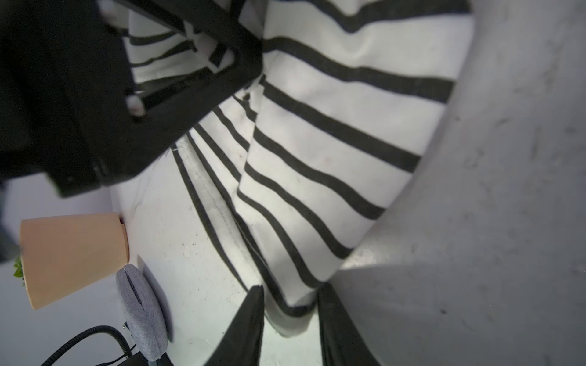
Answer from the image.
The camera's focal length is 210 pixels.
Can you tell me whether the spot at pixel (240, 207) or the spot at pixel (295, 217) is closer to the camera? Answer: The spot at pixel (295, 217)
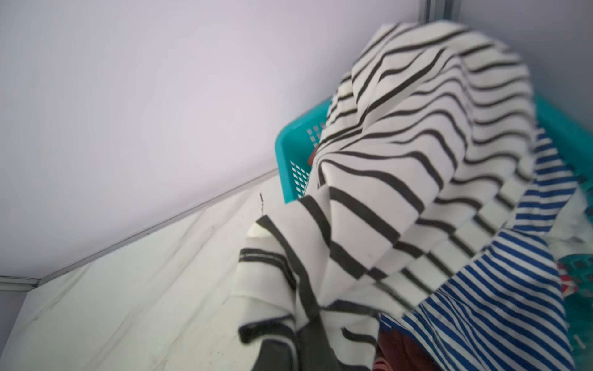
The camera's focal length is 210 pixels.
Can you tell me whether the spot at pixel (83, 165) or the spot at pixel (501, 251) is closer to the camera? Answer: The spot at pixel (501, 251)
